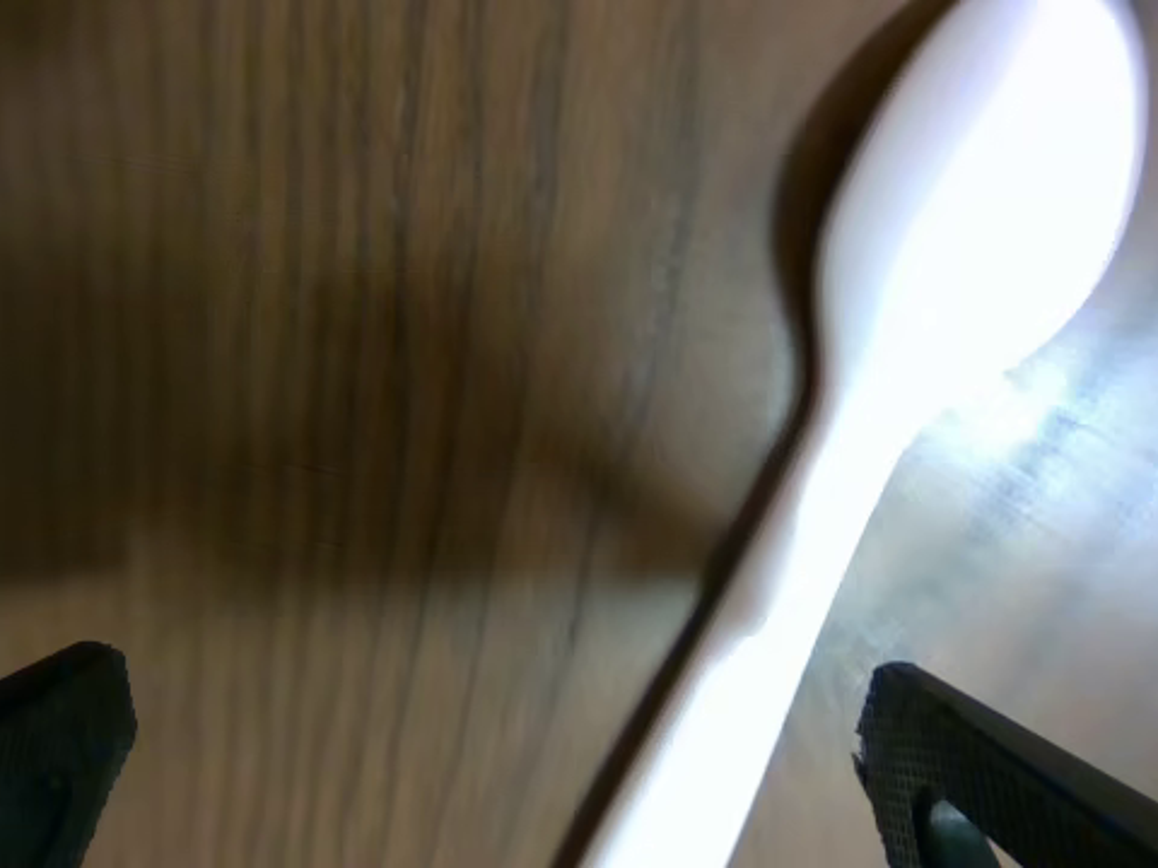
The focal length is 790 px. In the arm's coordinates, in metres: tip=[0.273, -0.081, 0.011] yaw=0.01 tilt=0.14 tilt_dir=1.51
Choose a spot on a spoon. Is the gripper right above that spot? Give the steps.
Spoon: pixel (987, 189)
Spot straight below the gripper: (487, 614)
Gap right in the image ≈ 0.063 m
Gap up in the image ≈ 0.062 m
Image right, in the arm's axes = (cos(yaw), sin(yaw)) = (cos(0.01), sin(0.01)) = (1.000, 0.010)
Image up, in the arm's axes = (-sin(yaw), cos(yaw)) = (-0.010, 1.000)
Move = gap right · image right + gap up · image up = 0.063 · (1.000, 0.010) + 0.062 · (-0.010, 1.000) = (0.062, 0.063) m
Target = tip + move = (0.273, -0.081) + (0.062, 0.063) = (0.335, -0.018) m
Length of the move = √(0.062² + 0.063²) = 0.088 m
Lined up (within 0.02 m)? 0.088 ≥ 0.02, so no
